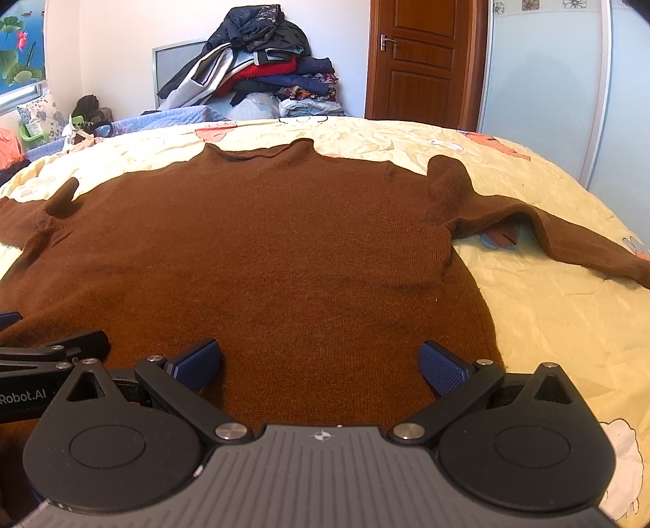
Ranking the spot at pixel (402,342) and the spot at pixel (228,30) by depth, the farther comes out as the spot at pixel (228,30).
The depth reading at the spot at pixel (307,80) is 1.725 meters.
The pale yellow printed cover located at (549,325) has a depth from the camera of 0.154 meters.
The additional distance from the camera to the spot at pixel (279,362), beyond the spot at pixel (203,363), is 0.025 meters.
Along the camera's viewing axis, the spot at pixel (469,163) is 0.401 meters out.
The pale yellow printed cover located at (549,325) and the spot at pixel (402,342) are 0.107 meters apart.
